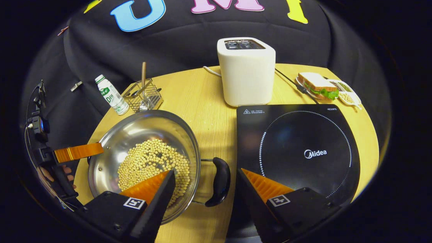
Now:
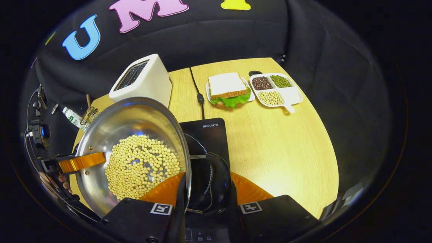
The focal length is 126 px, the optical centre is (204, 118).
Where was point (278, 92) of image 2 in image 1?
[348, 94]
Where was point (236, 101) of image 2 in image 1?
[332, 95]
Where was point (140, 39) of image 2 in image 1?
[212, 24]
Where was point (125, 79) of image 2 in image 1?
[237, 46]
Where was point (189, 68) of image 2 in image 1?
hidden
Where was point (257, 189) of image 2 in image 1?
on the gripper
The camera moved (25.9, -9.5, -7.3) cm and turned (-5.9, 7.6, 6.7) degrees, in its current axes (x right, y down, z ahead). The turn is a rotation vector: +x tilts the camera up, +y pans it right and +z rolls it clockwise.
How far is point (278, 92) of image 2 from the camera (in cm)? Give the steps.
Same point in image 1: (348, 94)
Lens distortion: too large to triangulate
Estimated depth ≈ 33.3 cm
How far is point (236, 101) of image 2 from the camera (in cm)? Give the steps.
Same point in image 1: (332, 95)
Lens distortion: too large to triangulate
Estimated depth ≈ 32.6 cm
